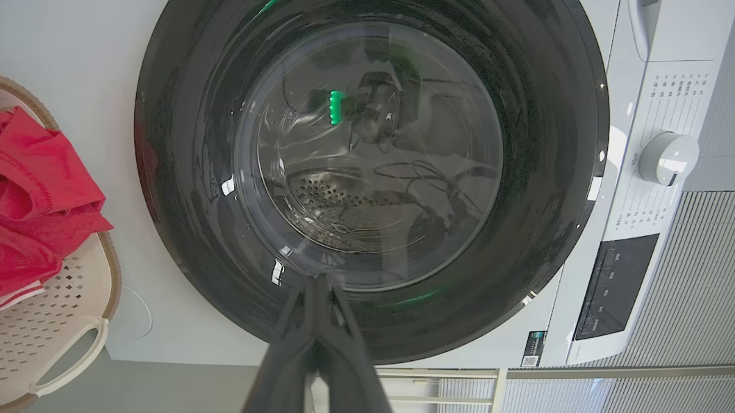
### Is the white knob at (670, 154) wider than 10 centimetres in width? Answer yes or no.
No

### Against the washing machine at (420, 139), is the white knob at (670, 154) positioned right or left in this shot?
Right

